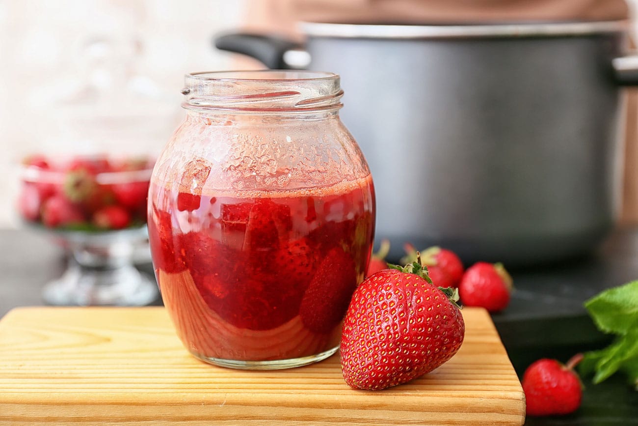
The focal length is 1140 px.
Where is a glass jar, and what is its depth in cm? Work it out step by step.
Location: (261, 219)
Edges: (255, 367), (266, 71)
Apparent size = √((266 - 255)² + (367 - 71)²) = 296 px
Actual size ≈ 11.4 cm
Depth = focal length · actual size / apparent size = 1140 · 11.4 / 296 = 43.9 cm
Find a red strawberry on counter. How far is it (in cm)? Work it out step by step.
Location: (398, 329)
Edges: (344, 379), (453, 289)
Apparent size = √((453 - 344)² + (379 - 289)²) = 141 px
Actual size ≈ 5.3 cm
Depth = focal length · actual size / apparent size = 1140 · 5.3 / 141 = 42.9 cm
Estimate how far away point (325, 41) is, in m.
0.603
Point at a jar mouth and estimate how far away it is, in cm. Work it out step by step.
Location: (263, 91)
Edges: (182, 91), (342, 91)
Apparent size = 342 - 182 = 160 px
Actual size ≈ 6.2 cm
Depth = focal length · actual size / apparent size = 1140 · 6.2 / 160 = 44.2 cm
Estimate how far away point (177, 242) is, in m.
0.438
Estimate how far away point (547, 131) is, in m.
0.596
